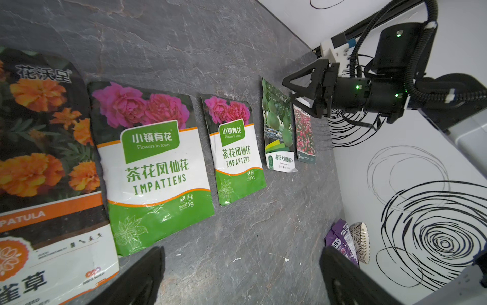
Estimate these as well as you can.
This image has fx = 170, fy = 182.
Compared with the fingertips, the red-pink flower-field packet at (x=146, y=137) sits off to the side by four inches to the left.
In the gripper's forward direction, the gap from the tips to the green-white packet at (x=239, y=173) measures six inches.
The approach-axis offset between the TCP and the red-pink flower-field packet at (x=146, y=137) is four inches.
